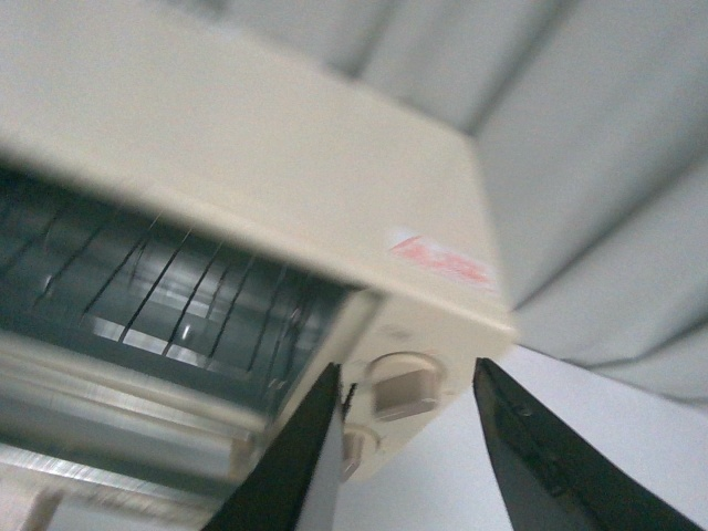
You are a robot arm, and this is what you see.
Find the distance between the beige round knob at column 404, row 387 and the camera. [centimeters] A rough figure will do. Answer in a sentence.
In camera coordinates, the beige round knob at column 404, row 387 has a depth of 20 centimeters.
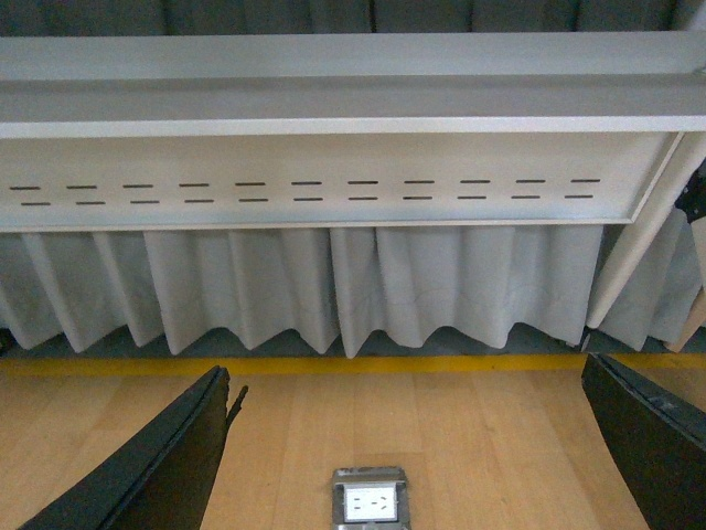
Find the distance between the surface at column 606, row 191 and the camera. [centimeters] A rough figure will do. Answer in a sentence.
In camera coordinates, the surface at column 606, row 191 has a depth of 70 centimeters.
